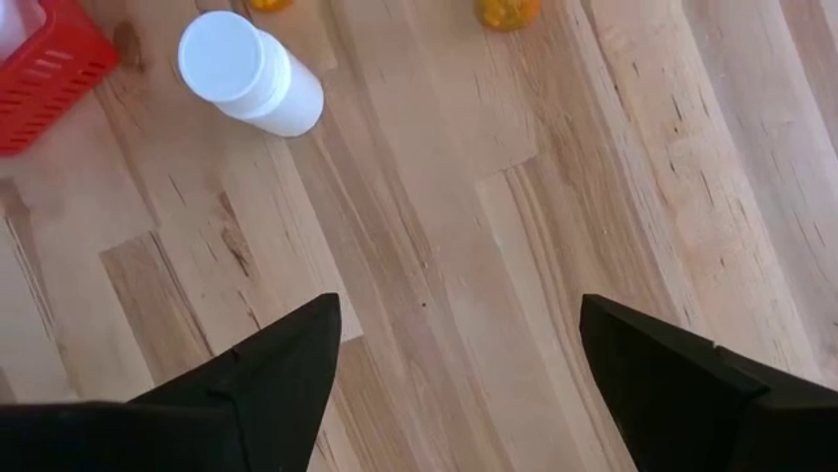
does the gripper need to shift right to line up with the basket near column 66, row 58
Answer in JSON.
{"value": false}

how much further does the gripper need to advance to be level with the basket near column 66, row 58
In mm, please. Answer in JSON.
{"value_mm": 133}

